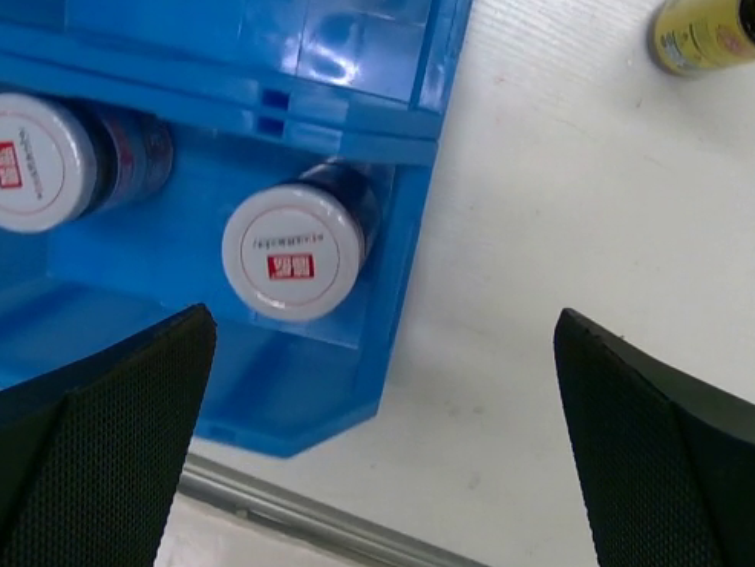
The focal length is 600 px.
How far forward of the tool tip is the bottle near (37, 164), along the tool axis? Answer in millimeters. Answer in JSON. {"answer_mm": 113}
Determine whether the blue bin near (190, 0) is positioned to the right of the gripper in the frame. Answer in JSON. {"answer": false}
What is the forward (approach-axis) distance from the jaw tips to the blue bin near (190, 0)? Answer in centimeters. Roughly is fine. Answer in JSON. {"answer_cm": 24}
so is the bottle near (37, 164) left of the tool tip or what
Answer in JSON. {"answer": true}
